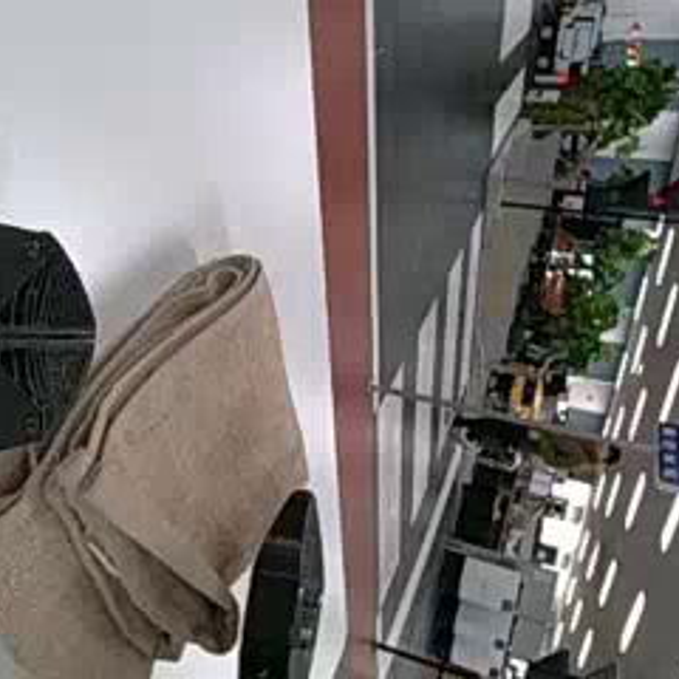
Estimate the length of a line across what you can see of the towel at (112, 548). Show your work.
True size ~ 19.7 cm
Opposite edges: (7, 644), (288, 389)
Size in pixels = sqrt((288 - 7)**2 + (644 - 389)**2) = 379 px
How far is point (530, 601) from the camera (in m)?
8.66
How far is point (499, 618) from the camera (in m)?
7.93
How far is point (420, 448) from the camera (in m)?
5.42
